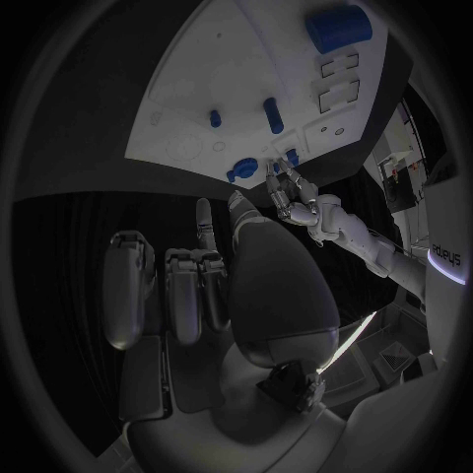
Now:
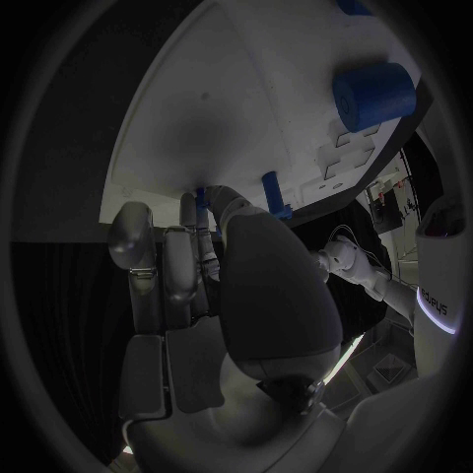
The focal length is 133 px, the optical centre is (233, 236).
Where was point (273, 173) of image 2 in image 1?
[273, 100]
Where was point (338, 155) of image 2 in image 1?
[326, 85]
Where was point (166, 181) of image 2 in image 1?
[189, 102]
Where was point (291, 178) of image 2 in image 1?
[292, 116]
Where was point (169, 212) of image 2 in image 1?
[187, 147]
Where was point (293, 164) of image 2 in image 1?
[290, 98]
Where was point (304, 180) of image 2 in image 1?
[305, 120]
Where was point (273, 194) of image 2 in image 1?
[273, 114]
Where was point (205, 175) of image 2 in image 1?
[219, 98]
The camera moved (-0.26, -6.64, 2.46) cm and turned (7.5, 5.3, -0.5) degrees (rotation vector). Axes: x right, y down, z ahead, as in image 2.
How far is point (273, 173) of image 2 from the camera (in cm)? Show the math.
In image 1: (273, 100)
Lens distortion: too large to triangulate
Estimated depth ≈ 12.3 cm
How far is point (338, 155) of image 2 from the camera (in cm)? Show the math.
In image 1: (326, 85)
Lens distortion: too large to triangulate
Estimated depth ≈ 10.4 cm
